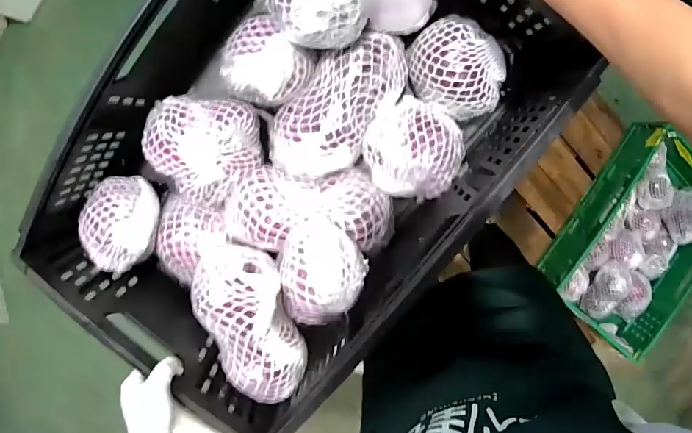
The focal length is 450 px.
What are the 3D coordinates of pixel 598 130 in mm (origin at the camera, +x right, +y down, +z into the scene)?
(763, -288, 1213)

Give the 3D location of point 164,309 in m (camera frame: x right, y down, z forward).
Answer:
(-0.246, 0.119, 0.565)

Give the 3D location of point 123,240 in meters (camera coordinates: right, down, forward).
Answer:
(-0.274, 0.022, 0.509)

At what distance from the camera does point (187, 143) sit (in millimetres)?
487

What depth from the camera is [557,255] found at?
3.862 feet

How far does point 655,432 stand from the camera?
0.691ft

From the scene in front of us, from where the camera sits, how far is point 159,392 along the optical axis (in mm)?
427

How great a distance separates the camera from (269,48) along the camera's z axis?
0.48 metres

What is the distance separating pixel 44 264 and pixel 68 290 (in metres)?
0.05

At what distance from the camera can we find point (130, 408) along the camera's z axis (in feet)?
1.38

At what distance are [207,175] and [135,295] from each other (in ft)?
0.64

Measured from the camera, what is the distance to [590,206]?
115.6cm

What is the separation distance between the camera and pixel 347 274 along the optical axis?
47.4 centimetres

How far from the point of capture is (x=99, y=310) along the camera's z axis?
47.0cm

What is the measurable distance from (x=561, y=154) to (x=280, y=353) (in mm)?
1087
